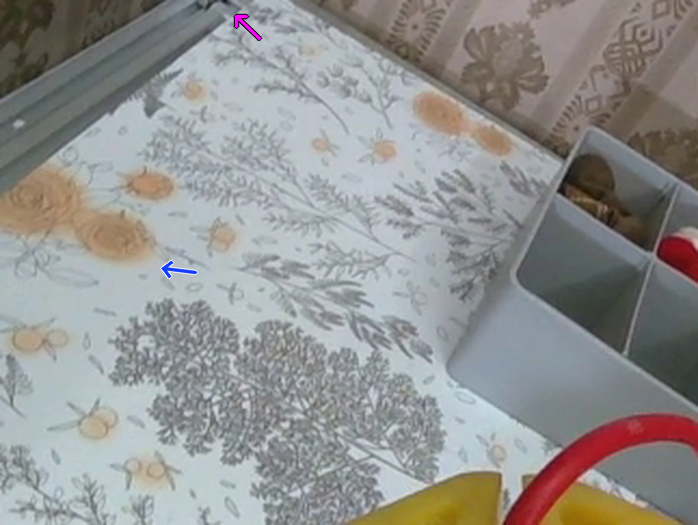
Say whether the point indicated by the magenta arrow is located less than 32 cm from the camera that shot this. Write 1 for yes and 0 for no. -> 0
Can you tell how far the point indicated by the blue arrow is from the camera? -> 41.9 cm
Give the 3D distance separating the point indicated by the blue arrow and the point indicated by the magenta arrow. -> 22.0 cm
